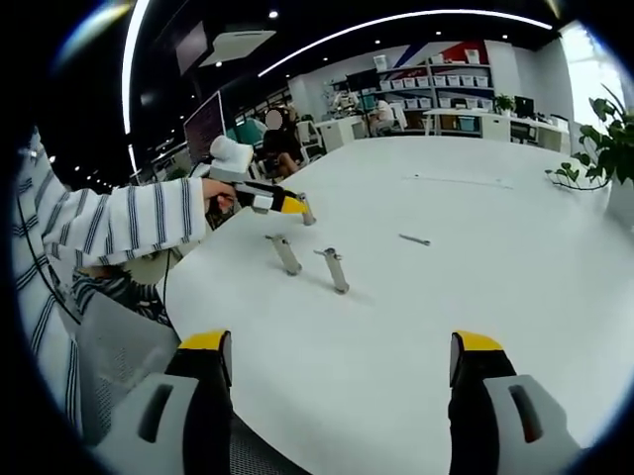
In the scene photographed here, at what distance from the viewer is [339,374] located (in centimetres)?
17.4

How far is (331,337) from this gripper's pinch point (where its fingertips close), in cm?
9.6

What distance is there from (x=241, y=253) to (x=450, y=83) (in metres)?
5.429

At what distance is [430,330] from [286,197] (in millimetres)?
300

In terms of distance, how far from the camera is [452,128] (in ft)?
12.310

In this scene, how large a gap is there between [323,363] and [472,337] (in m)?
0.153

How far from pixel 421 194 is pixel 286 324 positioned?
0.363 metres

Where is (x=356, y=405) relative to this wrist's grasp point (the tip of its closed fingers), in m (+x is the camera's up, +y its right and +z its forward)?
(-0.084, 0.019, 0.019)

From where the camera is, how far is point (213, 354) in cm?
7.7

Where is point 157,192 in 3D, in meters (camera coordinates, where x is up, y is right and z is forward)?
(0.073, -0.256, 0.225)

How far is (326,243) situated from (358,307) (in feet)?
0.478

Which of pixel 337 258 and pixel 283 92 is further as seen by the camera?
pixel 283 92

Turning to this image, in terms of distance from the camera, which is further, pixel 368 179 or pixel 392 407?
pixel 368 179

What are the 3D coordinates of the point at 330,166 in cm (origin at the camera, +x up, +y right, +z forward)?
(27.7, 0.1, 74.3)

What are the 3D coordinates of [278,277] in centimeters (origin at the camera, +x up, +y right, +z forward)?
(-5.6, -8.0, 31.6)

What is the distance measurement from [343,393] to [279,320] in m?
0.125

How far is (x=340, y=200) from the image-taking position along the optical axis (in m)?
0.480

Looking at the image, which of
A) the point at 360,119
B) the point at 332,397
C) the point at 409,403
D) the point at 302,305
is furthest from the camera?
the point at 360,119

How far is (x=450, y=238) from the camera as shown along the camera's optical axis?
28.1 cm

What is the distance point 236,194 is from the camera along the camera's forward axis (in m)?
0.318

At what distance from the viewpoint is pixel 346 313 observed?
234 millimetres

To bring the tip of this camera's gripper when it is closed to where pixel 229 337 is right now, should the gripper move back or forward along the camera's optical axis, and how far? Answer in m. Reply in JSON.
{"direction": "back", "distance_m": 0.027}

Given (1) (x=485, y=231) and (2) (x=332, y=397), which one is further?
(1) (x=485, y=231)

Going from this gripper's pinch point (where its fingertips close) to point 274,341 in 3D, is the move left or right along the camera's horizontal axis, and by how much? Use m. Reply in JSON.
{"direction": "left", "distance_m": 0.069}

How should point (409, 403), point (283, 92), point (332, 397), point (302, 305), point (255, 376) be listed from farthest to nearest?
1. point (283, 92)
2. point (302, 305)
3. point (255, 376)
4. point (332, 397)
5. point (409, 403)

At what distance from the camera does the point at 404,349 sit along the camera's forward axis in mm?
177

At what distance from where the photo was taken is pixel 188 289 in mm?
353
